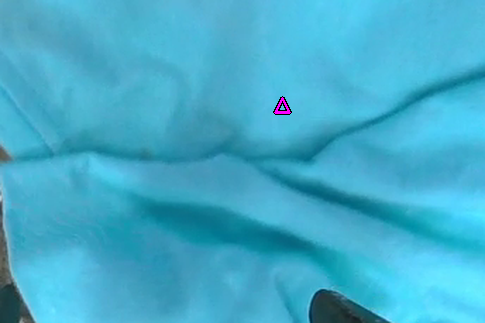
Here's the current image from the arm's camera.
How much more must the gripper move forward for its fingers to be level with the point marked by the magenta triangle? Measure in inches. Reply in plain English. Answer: 3.3 inches.
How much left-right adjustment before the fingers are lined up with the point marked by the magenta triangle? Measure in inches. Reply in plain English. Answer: I'd say 1.6 inches to the right.
